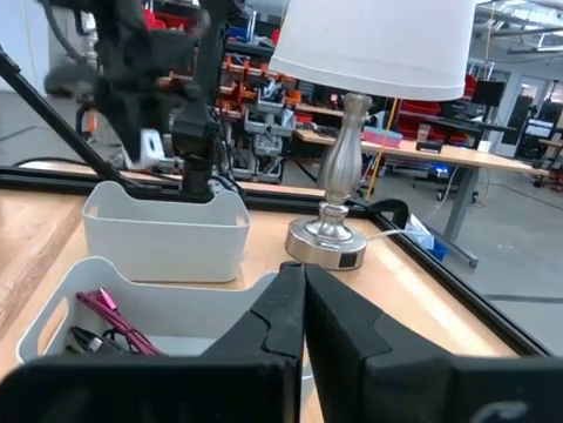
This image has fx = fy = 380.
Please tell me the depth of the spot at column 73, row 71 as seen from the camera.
0.374 meters
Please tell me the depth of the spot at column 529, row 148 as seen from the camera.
5.042 meters
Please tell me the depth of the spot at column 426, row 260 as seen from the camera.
0.624 meters
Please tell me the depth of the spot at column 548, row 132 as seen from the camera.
4.972 meters
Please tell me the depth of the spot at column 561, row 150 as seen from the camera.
4.948 meters
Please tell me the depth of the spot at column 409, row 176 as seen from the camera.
4.316 meters
